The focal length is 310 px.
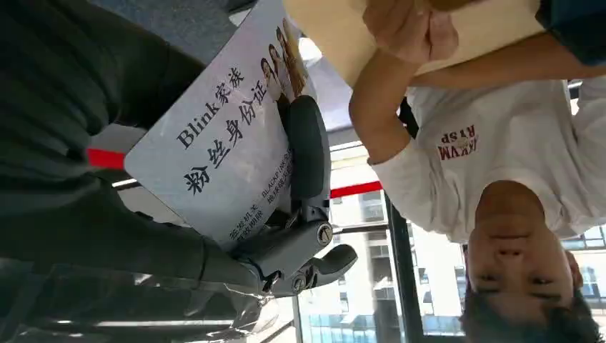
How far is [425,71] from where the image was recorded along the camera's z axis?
1.886ft

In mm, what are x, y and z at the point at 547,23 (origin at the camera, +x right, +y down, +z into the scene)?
(320, -198, 401)

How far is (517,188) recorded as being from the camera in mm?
611

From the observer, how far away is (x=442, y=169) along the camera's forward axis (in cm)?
72.0

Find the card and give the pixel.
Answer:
(214,151)

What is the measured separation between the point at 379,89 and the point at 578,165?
42.6 centimetres

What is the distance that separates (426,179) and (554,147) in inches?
9.67

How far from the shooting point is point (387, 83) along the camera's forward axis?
485 millimetres

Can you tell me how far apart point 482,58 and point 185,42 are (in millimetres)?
1326

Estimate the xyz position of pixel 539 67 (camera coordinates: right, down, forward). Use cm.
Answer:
(38.1, -17.1, 49.3)

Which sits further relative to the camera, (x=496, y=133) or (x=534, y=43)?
(x=496, y=133)

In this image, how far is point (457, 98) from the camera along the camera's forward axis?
0.727 metres

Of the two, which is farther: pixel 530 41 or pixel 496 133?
pixel 496 133

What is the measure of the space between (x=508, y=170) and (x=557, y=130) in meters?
0.114

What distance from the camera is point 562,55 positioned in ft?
1.544

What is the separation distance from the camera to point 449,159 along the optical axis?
71.4cm

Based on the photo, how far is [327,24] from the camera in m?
0.390
